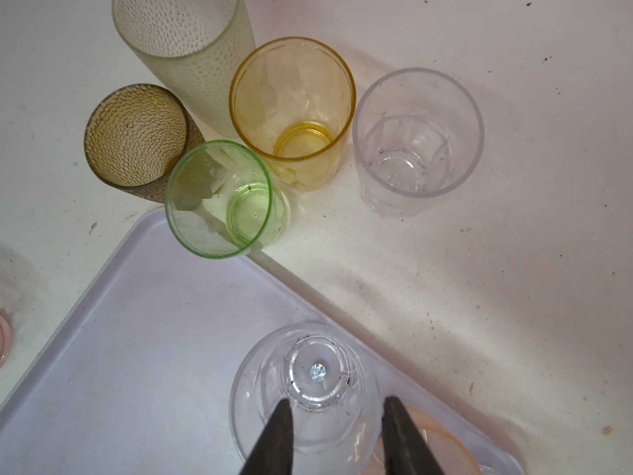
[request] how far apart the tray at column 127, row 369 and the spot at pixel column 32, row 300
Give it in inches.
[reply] About 4.1 inches.
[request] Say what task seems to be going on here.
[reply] The gripper seems to be moving cups to or from a tray.
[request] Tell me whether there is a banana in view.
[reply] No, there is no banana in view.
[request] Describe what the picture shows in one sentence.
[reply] Seen from above, several clear and coloured cups stand on a white surface beside a pale lavender tray that holds more cups, with two dark gripper fingers at the bottom edge.
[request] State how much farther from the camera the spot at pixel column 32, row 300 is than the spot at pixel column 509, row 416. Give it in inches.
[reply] About 1.7 inches.
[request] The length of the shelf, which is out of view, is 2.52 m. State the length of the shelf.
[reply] The shelf is 2.52 m long.
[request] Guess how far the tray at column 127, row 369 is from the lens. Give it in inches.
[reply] About 10.6 inches.
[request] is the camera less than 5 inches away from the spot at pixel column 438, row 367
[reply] No.
